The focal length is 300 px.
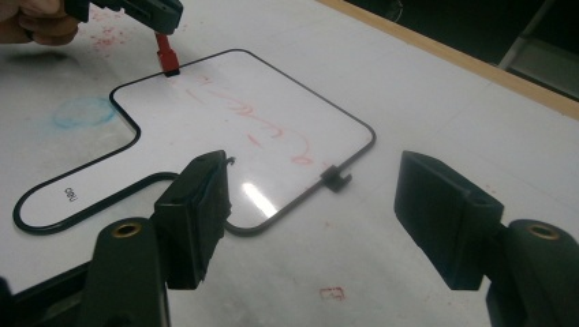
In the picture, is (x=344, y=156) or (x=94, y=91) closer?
(x=344, y=156)

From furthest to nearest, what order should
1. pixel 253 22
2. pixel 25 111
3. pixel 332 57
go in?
pixel 253 22 > pixel 332 57 > pixel 25 111

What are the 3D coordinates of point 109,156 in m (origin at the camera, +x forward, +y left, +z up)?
(0.219, 0.133, 0.005)

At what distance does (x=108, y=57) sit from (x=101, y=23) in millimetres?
87

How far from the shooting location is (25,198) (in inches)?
7.43

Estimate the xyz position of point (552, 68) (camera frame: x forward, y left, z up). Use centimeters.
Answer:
(126.4, -112.9, 40.6)

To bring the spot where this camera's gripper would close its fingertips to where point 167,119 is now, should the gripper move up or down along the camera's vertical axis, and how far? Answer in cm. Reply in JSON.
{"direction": "up", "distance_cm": 4.4}

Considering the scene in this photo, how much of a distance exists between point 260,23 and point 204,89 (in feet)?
0.589

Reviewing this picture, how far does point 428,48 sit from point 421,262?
36.7cm

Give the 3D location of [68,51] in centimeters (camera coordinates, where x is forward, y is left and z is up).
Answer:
(31.8, 23.8, 12.2)

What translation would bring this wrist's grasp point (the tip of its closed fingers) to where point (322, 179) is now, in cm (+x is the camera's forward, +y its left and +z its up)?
(11.2, -1.7, -0.5)

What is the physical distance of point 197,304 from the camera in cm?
15.9

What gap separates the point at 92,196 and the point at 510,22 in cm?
170.0

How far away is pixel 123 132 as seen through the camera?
0.795 ft

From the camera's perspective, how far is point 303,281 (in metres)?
0.174

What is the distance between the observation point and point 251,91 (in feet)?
0.965

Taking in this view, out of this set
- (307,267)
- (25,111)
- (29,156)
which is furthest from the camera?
(25,111)

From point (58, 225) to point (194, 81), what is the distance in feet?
0.574

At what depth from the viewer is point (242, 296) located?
0.540 ft

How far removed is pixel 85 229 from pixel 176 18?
0.180 meters

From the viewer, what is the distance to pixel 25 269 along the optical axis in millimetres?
163

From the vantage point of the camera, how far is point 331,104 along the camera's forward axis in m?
0.294

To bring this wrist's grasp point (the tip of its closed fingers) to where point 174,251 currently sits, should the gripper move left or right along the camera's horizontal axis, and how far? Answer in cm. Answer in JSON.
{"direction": "left", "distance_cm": 3.6}

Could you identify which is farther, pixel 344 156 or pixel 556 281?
pixel 344 156

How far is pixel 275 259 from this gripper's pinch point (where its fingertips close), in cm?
8.8

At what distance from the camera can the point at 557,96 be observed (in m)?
0.379

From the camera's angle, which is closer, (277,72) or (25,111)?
(25,111)
